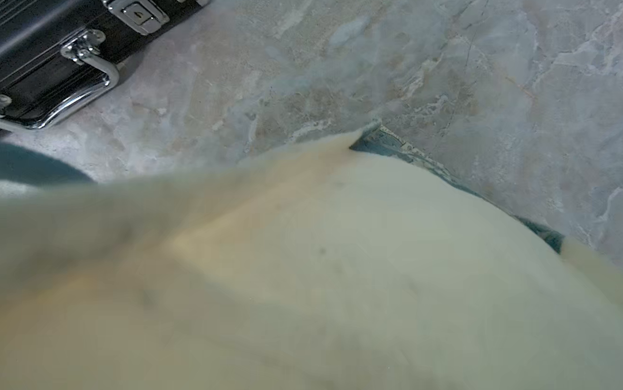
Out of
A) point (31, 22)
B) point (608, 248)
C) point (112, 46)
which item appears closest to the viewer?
point (608, 248)

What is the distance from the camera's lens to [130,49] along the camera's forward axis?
30.4cm

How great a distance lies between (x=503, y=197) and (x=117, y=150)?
318 millimetres

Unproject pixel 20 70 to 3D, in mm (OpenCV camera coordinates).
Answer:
(-226, -91, 286)

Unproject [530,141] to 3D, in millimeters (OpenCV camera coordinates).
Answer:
(160, -37, 217)

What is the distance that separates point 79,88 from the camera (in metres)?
0.314

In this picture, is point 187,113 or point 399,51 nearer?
point 399,51

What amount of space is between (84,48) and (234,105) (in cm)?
12.5

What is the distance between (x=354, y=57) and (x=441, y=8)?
0.248ft

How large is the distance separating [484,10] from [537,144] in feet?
0.341

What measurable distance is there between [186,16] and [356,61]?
0.509ft

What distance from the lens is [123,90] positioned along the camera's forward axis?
0.304m

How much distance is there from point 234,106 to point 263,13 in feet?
0.252

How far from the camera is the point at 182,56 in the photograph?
0.293 m

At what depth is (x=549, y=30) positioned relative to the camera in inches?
8.73

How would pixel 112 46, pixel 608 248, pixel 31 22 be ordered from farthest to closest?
1. pixel 112 46
2. pixel 31 22
3. pixel 608 248

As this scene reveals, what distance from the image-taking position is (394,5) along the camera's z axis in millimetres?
252

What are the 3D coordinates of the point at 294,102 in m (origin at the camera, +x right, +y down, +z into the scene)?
(-0.011, -0.069, 0.265)

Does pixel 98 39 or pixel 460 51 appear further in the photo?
pixel 98 39

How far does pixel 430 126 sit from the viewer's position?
236mm

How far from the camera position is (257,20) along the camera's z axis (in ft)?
0.918

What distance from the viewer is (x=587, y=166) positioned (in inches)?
8.09
